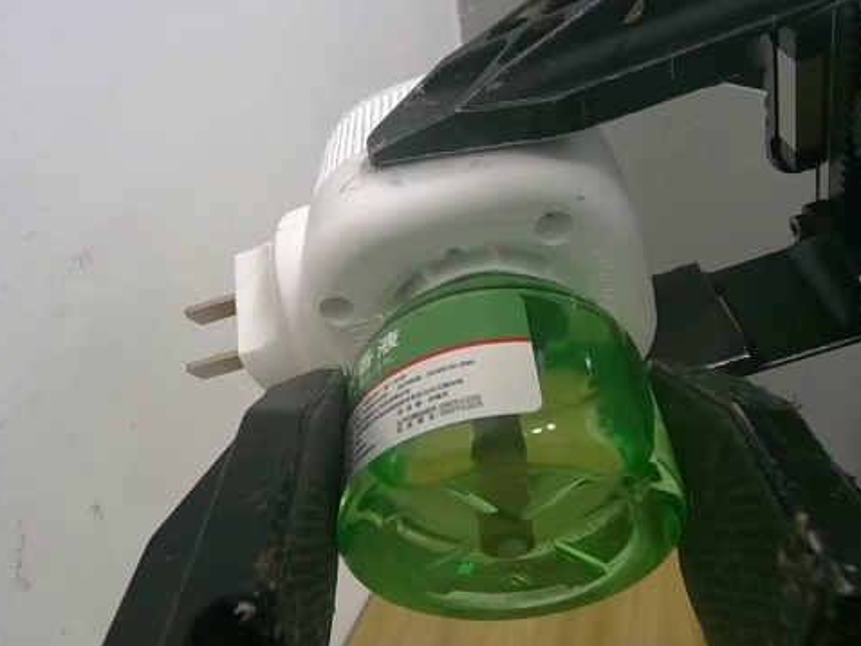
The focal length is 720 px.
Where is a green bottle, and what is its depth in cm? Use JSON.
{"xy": [515, 489], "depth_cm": 8.0}
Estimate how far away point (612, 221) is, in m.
0.10
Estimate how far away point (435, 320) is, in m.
0.09
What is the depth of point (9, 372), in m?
0.19
